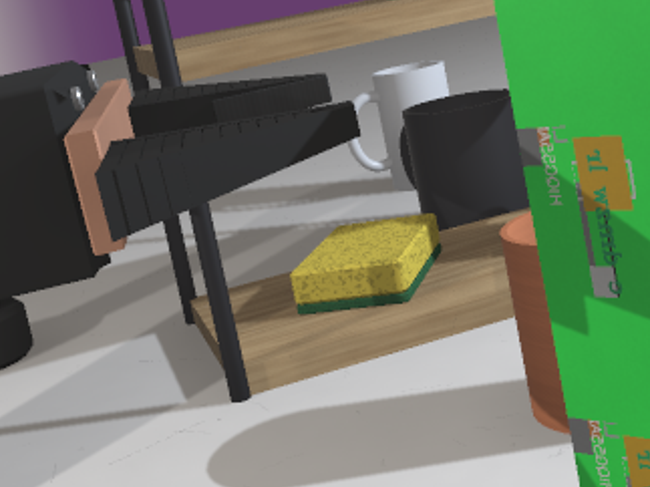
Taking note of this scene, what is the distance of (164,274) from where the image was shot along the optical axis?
94.8 cm

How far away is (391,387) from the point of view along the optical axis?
604 mm

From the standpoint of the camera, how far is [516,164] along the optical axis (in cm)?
85.0

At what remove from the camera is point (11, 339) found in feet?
2.572

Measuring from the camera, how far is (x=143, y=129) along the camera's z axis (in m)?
0.288
